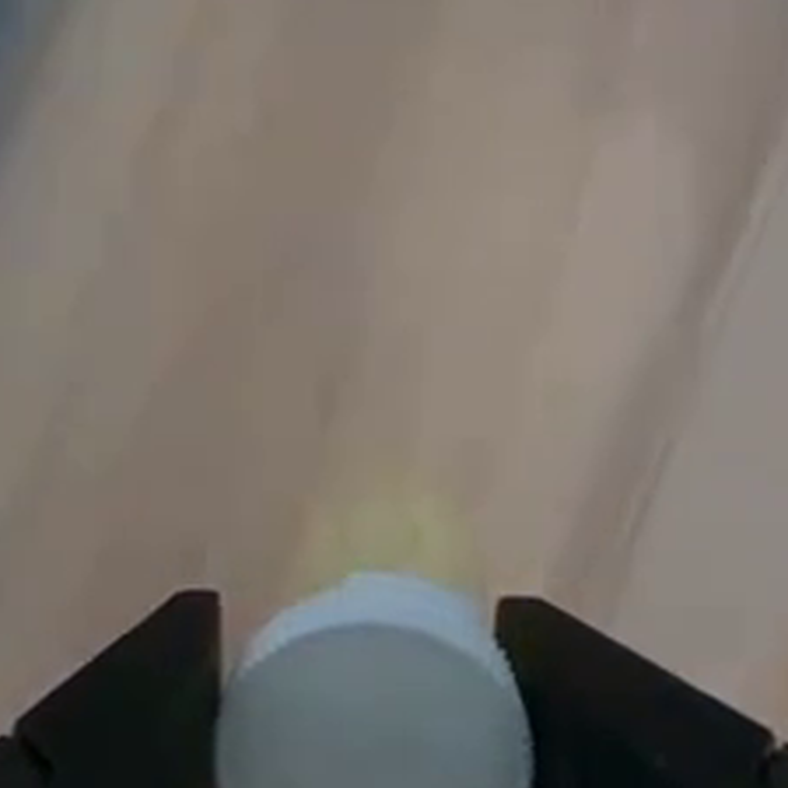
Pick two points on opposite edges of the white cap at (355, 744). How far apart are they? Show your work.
Actual size ~ 2.4 cm
Opposite edges: (218, 744), (527, 744)
Size in pixels = 527 - 218 = 309 px
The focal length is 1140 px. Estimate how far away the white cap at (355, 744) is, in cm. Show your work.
Depth = focal length * actual size / size in pixels = 1140 * 2.4 / 309 = 8.9 cm
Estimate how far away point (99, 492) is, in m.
0.17
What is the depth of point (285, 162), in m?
0.18
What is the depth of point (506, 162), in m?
0.18
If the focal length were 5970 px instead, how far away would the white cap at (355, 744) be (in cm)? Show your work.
Depth = focal length * actual size / size in pixels = 5970 * 2.4 / 309 = 46.4 cm
